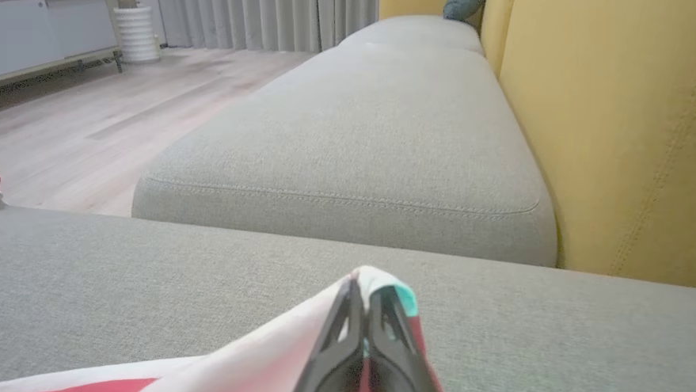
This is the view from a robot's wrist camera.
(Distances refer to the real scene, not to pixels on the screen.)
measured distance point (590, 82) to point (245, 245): 446 mm.
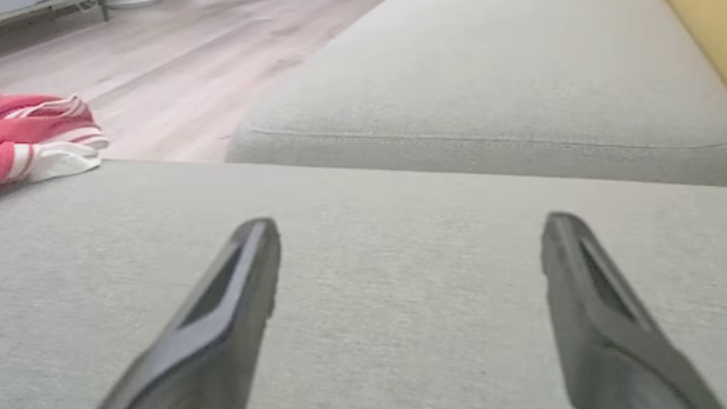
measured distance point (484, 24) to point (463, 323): 681 mm.
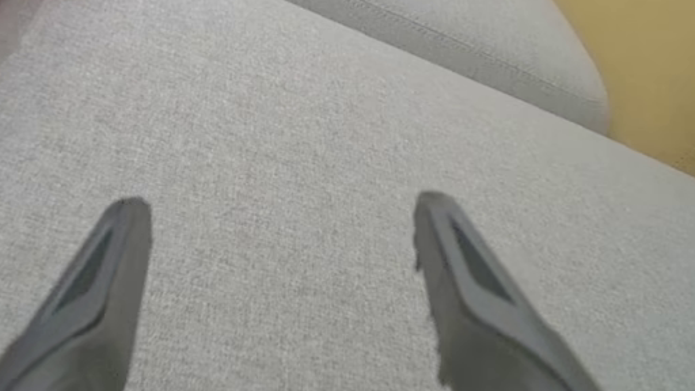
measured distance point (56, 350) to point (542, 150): 412 mm.
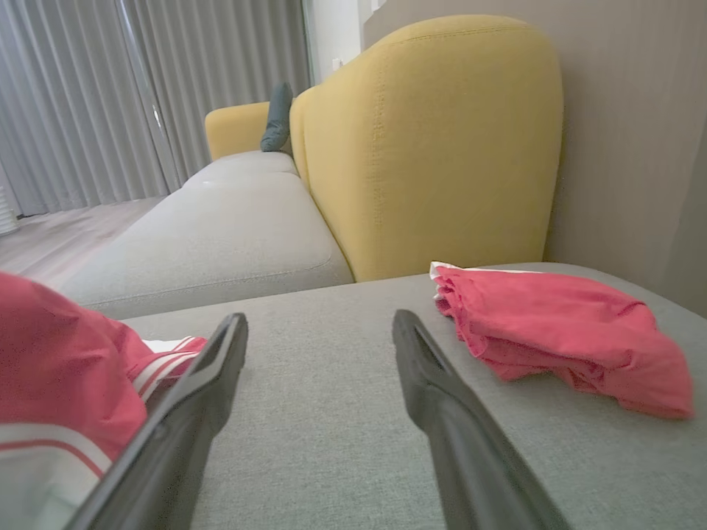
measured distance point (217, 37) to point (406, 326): 3950 mm.
